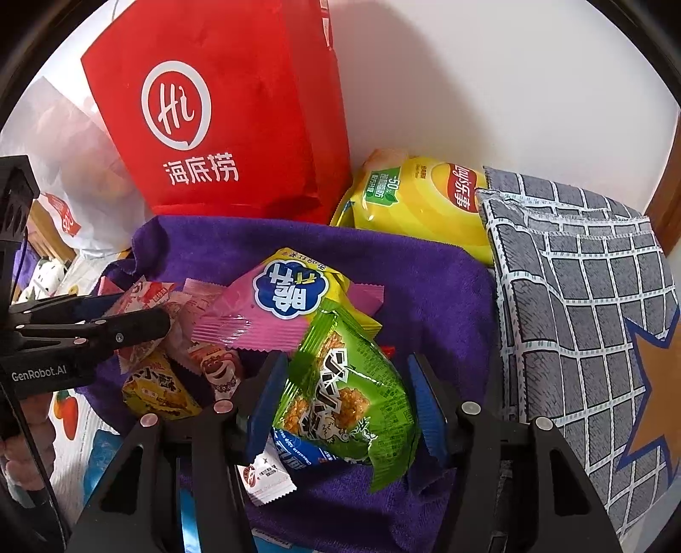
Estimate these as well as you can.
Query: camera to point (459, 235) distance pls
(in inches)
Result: 7.6 in
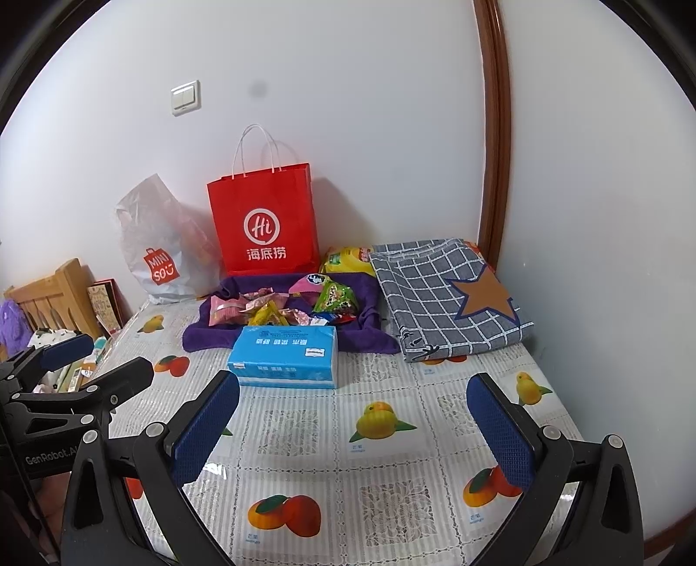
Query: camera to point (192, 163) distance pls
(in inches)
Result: 21.8 in
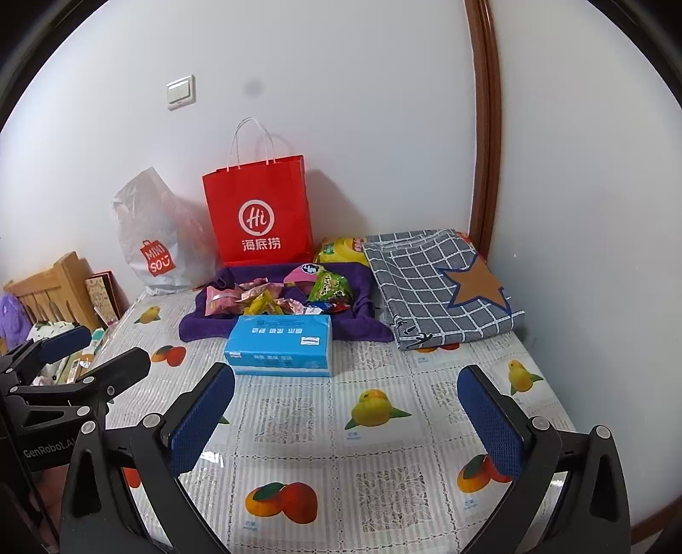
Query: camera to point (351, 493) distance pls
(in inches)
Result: 9.0 in
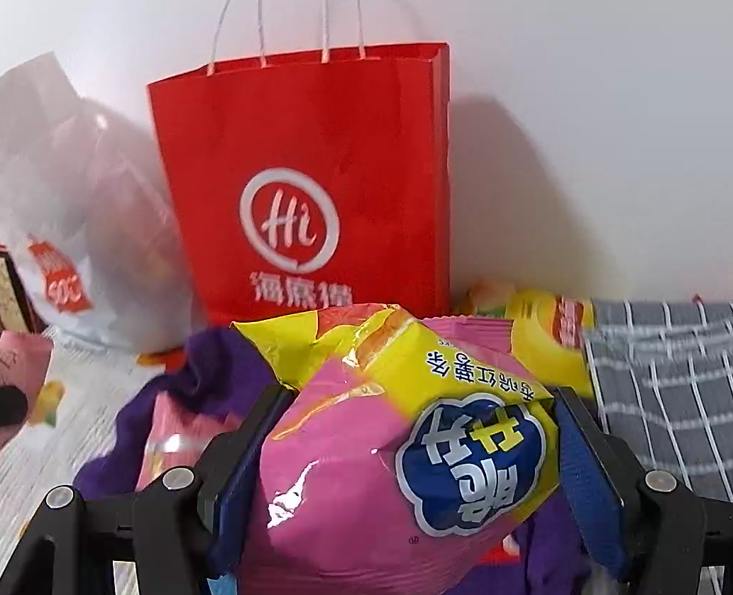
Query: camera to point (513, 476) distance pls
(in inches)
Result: 3.4 in
